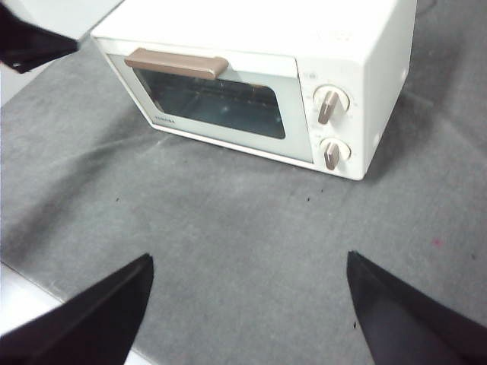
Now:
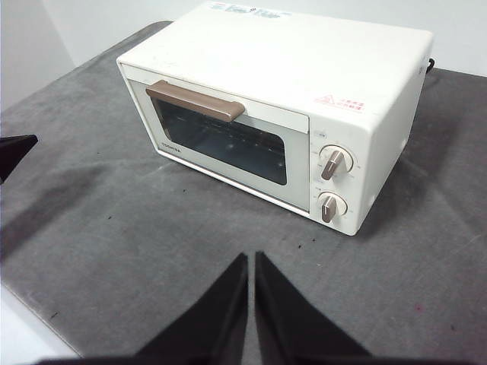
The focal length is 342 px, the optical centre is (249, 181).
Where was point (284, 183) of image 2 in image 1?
[283, 137]
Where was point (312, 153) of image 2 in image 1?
[305, 99]
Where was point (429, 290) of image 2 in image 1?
[446, 222]
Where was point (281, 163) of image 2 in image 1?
[279, 118]
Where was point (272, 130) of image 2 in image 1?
[261, 81]
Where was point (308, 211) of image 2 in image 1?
[312, 162]
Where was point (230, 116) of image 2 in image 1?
[213, 73]
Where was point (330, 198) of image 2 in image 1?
[331, 143]
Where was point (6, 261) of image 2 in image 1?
[25, 257]
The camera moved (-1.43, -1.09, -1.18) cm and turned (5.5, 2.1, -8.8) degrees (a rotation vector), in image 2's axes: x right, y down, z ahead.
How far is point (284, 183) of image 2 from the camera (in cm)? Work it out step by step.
Same point in image 1: (283, 137)
Lens distortion: small
Without the rotation = (283, 137) rotated by (-5.5, -2.1, 8.8) degrees = (274, 175)
Parallax in x = 274 - 284 = -10 px
Pixels from centre = 274 - 249 = 25 px
Depth = (focal length · move right - pixels from centre · move ahead) / parallax = (342 · (-1.43) - 25 · (-1.18)) / (-10) = (-489.06 - (-29.5)) / (-10) = -459.56 / (-10) = 46.0 cm
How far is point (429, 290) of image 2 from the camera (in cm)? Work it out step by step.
Same point in image 1: (446, 222)
Lens distortion: small
Without the rotation = (446, 222) rotated by (-5.5, -2.1, 8.8) degrees = (422, 283)
Parallax in x = 422 - 429 = -7 px, too small to triangulate
Estimated depth ≈ 40.9 cm
